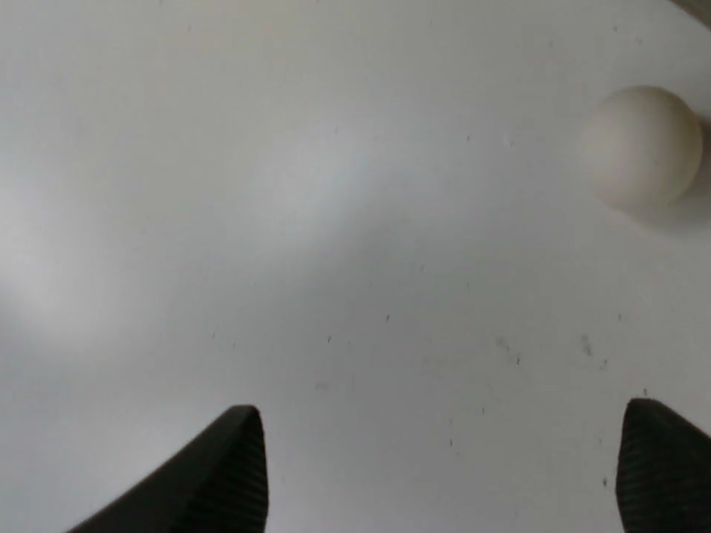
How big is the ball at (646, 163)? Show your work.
Real span ≈ 4.1 cm
Opposite edges: (630, 87), (656, 207)
Span in pixels = sqrt((656 - 630)^2 + (207 - 87)^2) = 123 px
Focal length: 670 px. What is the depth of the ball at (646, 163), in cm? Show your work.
Depth = focal length * real span / span in pixels = 670 * 4.1 / 123 = 22.3 cm
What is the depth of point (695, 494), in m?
0.087
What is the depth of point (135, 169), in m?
0.340
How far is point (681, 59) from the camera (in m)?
0.251
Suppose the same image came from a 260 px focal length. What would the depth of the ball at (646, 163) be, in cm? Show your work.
Depth = focal length * real span / span in pixels = 260 * 4.1 / 123 = 8.7 cm
